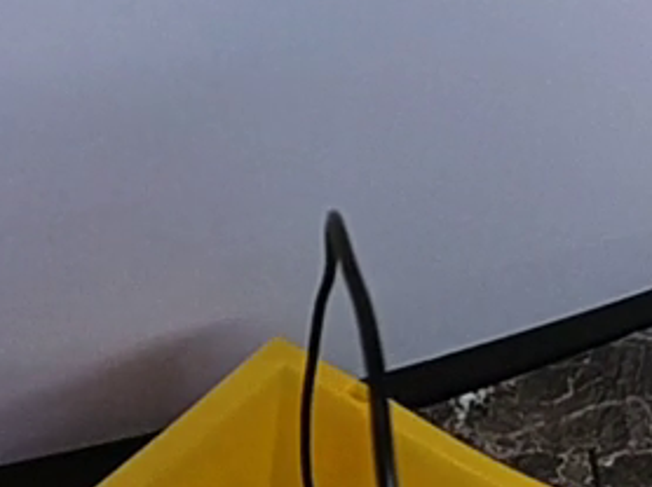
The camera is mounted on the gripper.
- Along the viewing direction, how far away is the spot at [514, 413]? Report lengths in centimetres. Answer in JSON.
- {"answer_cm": 34.4}
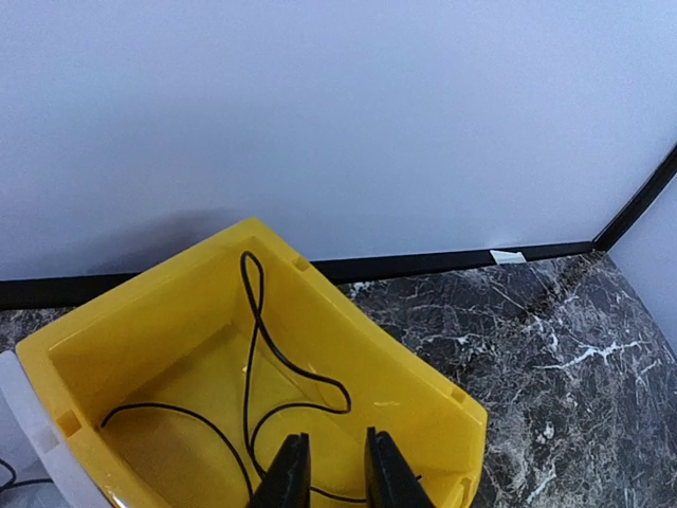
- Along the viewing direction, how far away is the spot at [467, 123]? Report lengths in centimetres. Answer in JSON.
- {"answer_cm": 23.8}
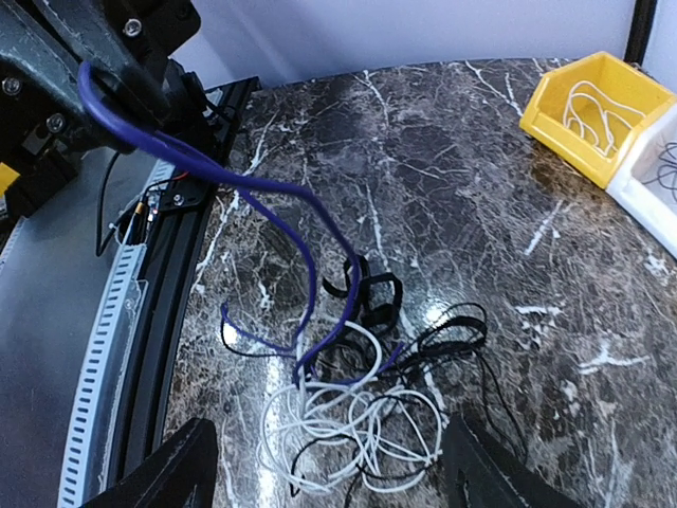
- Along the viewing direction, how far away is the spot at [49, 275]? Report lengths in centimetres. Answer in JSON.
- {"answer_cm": 41.7}
